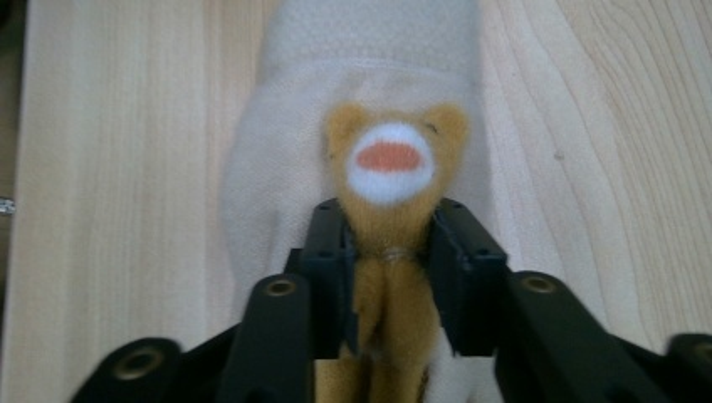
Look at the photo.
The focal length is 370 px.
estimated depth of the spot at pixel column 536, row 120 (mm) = 156
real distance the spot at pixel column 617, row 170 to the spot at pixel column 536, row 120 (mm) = 39
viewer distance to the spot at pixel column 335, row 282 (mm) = 74
